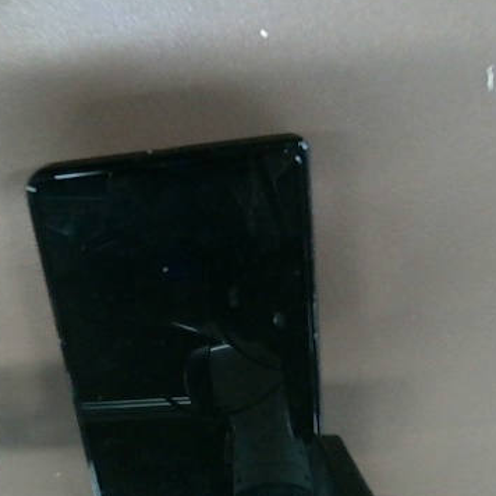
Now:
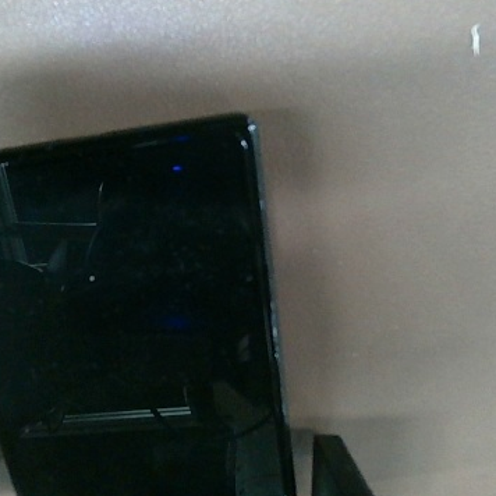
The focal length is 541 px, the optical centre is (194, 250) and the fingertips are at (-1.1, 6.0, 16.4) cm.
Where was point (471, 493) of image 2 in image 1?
[444, 452]
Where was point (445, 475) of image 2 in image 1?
[421, 436]
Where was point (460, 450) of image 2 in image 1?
[437, 413]
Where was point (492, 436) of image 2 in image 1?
[468, 402]
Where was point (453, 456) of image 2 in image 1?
[430, 418]
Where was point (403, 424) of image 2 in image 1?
[385, 386]
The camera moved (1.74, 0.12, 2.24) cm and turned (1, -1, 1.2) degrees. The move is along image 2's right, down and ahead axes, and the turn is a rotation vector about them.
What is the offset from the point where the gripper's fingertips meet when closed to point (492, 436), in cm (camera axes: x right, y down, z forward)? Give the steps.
In image 1: (468, 402)
Lens distortion: too large to triangulate
Depth ~ 14.7 cm
Right of the camera = (x - centre x) * depth / focal length = (492 - 194) * 14.7 / 541 = 8.1 cm
Down from the camera = (y - centre y) * depth / focal length = (436 - 250) * 14.7 / 541 = 5.1 cm
From the fingertips = (right, down, depth) - fingertips = (8.1, 5.1, 14.7) - (-1.1, 6.0, 16.4) = (9.2, -0.9, -1.7) cm
Between the fingers? no
